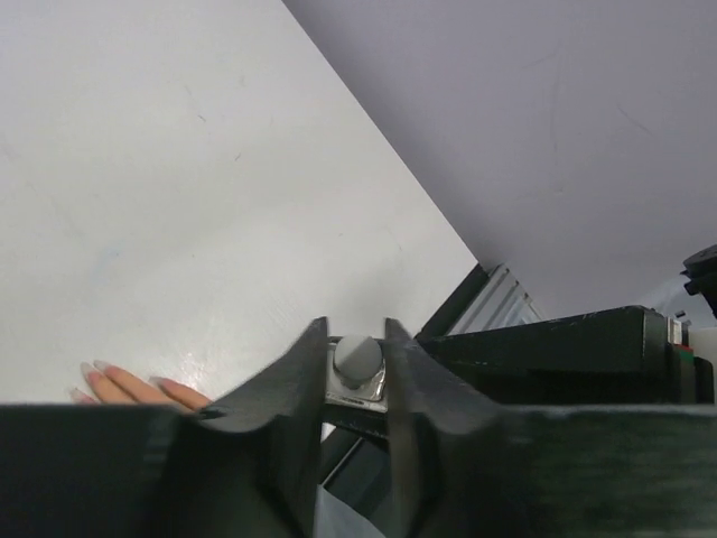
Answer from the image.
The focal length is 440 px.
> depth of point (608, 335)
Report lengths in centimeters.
14 cm
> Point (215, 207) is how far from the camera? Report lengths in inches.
21 in
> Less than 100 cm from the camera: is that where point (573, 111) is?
yes
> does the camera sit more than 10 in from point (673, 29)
yes
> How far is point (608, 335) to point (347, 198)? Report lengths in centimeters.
55 cm
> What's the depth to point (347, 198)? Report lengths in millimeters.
663 mm
